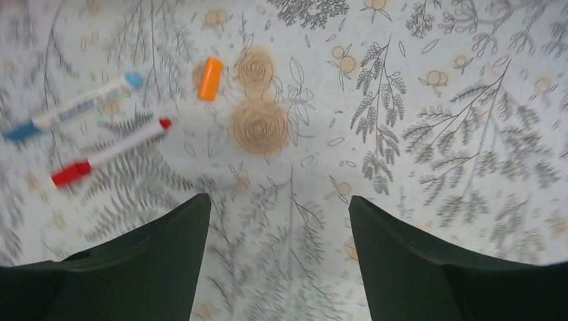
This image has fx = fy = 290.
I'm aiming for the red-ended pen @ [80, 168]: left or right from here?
Confirmed: left.
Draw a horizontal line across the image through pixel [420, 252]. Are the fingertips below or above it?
The fingertips appear above pixel [420, 252] in the image.
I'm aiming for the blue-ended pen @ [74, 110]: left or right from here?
Confirmed: left.
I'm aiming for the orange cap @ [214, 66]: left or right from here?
Confirmed: left.
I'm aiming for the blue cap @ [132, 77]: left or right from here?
Confirmed: left.
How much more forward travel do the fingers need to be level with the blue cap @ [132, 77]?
10.7 cm along the approach axis.
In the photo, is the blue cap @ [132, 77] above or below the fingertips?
In the photo, the blue cap @ [132, 77] is above the fingertips.
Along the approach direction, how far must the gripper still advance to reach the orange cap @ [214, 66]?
Something like 10.7 cm.
